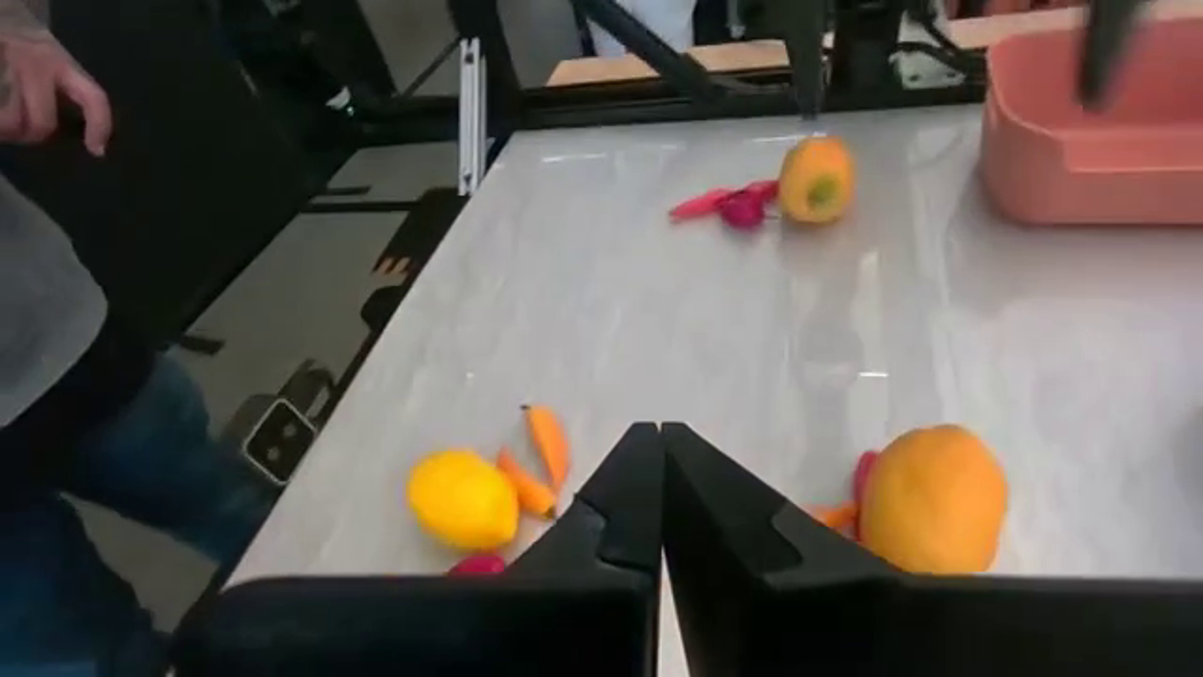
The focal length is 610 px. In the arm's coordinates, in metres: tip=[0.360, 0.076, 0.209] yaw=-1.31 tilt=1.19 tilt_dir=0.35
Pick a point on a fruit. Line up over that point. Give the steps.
Fruit: at (461, 491)
Going straight down, the gripper lands: below the picture
Gap right in the picture: about -0.119 m
Gap up in the picture: about 0.107 m
Picture right, in the arm's axes = (cos(yaw), sin(yaw)) = (cos(-1.31), sin(-1.31)) = (0.258, -0.966)
Picture up, in the arm's axes = (-sin(yaw), cos(yaw)) = (0.966, 0.258)
Move = gap right * picture right + gap up * picture up = -0.119 * (0.258, -0.966) + 0.107 * (0.966, 0.258) = (0.073, 0.143) m
Target = tip + move = (0.360, 0.076) + (0.073, 0.143) = (0.433, 0.219) m
Distance to move = sqrt(0.073^2 + 0.143^2) = 0.161 m
Lined up before moving (within 0.02 m)? 0.161 >= 0.02, so no
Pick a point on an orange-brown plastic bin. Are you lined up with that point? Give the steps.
Orange-brown plastic bin: at (1134, 181)
Going straight down, the gripper lands: below the picture
Gap right in the picture: about 0.287 m
Gap up in the picture: about 0.271 m
Picture right, in the arm's axes = (cos(yaw), sin(yaw)) = (cos(-1.31), sin(-1.31)) = (0.258, -0.966)
Picture up, in the arm's axes = (-sin(yaw), cos(yaw)) = (0.966, 0.258)
Move = gap right * picture right + gap up * picture up = 0.287 * (0.258, -0.966) + 0.271 * (0.966, 0.258) = (0.336, -0.207) m
Target = tip + move = (0.360, 0.076) + (0.336, -0.207) = (0.696, -0.131) m
Distance to move = sqrt(0.336^2 + (-0.207)^2) = 0.395 m
Lined up (within 0.02 m)? 0.395 >= 0.02, so no
